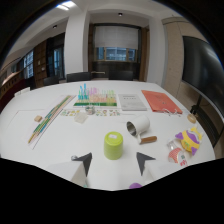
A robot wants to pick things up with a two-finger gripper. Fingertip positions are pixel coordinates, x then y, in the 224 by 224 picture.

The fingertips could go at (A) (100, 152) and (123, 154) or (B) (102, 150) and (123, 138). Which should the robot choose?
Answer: B

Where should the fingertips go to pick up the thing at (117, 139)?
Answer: [[100, 143], [125, 145]]

